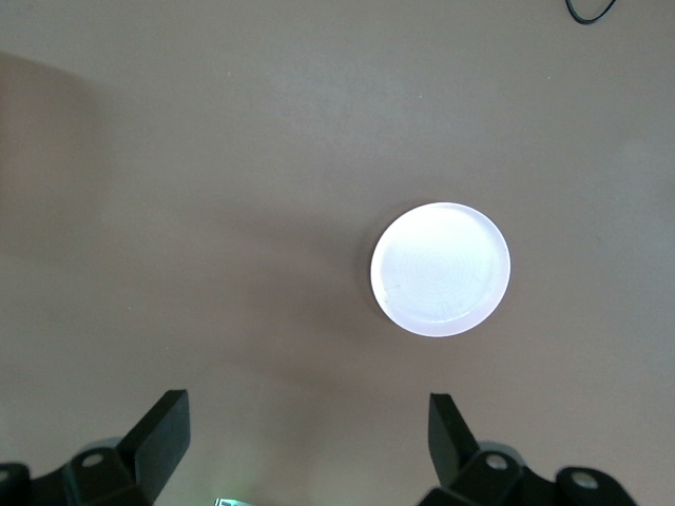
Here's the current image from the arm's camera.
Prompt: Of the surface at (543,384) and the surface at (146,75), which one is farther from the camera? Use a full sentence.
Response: As for the surface at (146,75) and the surface at (543,384), the farther away is the surface at (543,384).

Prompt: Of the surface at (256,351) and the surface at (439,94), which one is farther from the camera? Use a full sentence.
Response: As for the surface at (439,94) and the surface at (256,351), the farther away is the surface at (256,351).

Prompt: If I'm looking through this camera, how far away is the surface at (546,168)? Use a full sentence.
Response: The distance from the camera to the surface at (546,168) is 53.0 centimetres.

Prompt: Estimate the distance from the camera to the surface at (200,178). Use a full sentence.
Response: The depth of the surface at (200,178) is 54.1 centimetres.

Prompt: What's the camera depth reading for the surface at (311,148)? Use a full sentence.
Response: In this image, the depth of the surface at (311,148) is roughly 53.0 centimetres.

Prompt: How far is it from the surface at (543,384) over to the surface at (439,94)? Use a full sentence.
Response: The vector from the surface at (543,384) to the surface at (439,94) has a length of 44.1 centimetres.

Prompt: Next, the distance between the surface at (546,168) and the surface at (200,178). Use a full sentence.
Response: A straight line from the surface at (546,168) to the surface at (200,178) would be 45.5 centimetres long.

